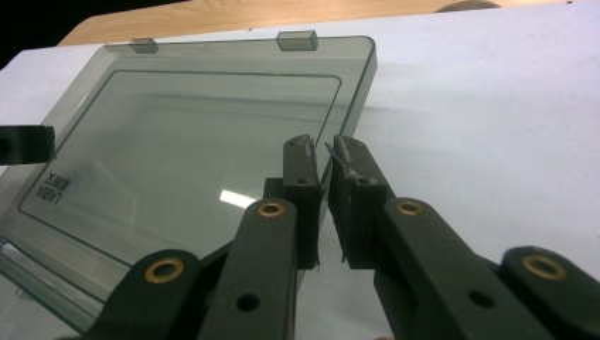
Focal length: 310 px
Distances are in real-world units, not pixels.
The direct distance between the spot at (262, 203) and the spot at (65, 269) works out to 15.2 cm.
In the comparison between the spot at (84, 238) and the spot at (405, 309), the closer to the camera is the spot at (405, 309).
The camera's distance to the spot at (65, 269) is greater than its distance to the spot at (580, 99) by 3.5 cm.
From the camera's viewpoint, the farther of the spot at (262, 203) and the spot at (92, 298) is the spot at (92, 298).
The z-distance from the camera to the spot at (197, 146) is 17.7 cm.
